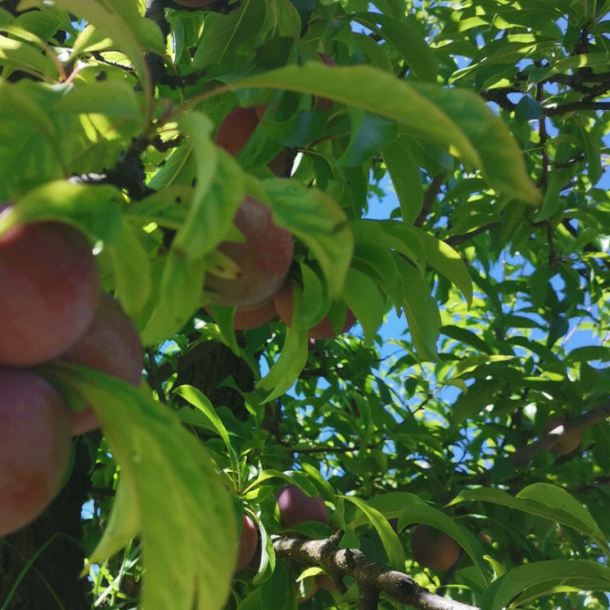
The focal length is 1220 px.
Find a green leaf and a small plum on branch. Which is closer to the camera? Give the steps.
Green leaf: pixel (162, 522), depth ≈ 31.0 cm
Small plum on branch: pixel (107, 353), depth ≈ 37.1 cm
Compare the depths: 31.0 < 37.1
Closer to the camera: green leaf
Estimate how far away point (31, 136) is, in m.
0.366
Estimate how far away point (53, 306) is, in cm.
33.4
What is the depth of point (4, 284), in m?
0.333
